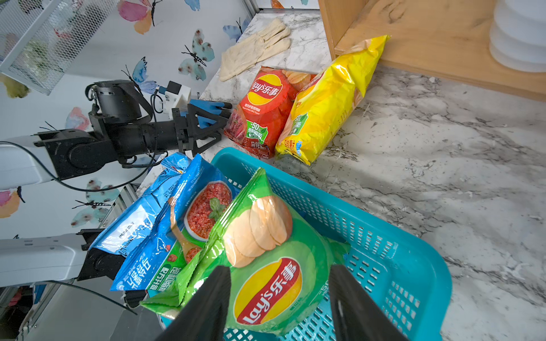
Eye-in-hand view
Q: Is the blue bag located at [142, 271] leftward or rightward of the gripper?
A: left
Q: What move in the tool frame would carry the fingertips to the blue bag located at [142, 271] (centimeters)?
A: 14.1 to the left, 9.1 down, 7.1 forward
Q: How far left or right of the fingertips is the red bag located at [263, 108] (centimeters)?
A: 2.6 to the left
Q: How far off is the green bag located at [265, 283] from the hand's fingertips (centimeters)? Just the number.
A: 8.8
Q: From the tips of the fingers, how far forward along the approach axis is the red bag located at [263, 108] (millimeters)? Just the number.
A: 332
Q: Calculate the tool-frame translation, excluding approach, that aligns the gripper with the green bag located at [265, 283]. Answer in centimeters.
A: 0.9 to the left, 7.3 down
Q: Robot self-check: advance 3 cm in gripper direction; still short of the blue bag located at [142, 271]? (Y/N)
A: Y
